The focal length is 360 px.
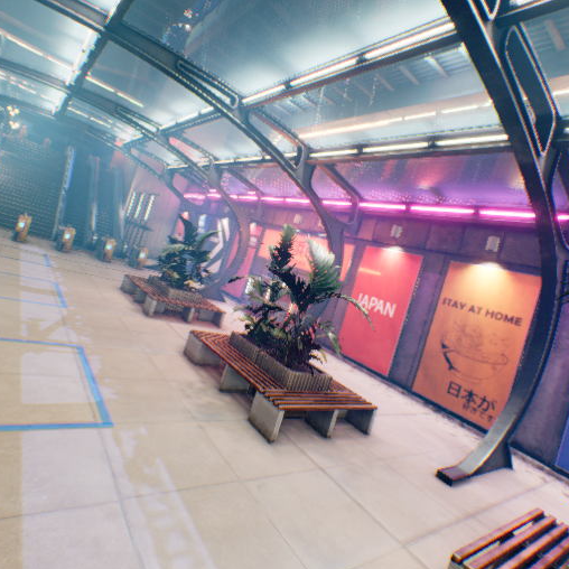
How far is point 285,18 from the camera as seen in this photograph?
17881 mm

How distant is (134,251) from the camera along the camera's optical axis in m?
22.4

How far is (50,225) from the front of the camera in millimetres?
23652

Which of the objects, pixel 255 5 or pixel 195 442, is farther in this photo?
pixel 255 5

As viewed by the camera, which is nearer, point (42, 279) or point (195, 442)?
point (195, 442)

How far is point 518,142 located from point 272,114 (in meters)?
27.9

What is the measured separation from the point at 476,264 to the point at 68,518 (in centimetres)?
1102

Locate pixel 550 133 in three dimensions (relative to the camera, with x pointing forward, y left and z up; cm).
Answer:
(609, -473, 269)

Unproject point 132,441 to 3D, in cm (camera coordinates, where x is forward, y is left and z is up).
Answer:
(494, 199, -205)

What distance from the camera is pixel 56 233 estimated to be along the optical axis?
73.2 ft

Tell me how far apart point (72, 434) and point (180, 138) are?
14.5 metres

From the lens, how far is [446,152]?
7902 millimetres

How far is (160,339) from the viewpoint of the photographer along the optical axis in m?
9.58

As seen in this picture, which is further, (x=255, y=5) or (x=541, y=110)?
(x=255, y=5)

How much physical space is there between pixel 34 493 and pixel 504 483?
7962 millimetres

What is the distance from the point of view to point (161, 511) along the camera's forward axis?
3.93 meters

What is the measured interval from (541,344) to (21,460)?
952 cm

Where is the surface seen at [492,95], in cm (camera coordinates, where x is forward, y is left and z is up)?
(515, -314, 286)

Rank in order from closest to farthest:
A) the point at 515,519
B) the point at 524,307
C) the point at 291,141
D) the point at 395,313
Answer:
1. the point at 515,519
2. the point at 524,307
3. the point at 291,141
4. the point at 395,313

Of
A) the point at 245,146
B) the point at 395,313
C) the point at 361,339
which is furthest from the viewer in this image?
the point at 245,146

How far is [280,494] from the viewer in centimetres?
481

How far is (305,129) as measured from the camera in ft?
92.1

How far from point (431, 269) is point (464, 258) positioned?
112 cm
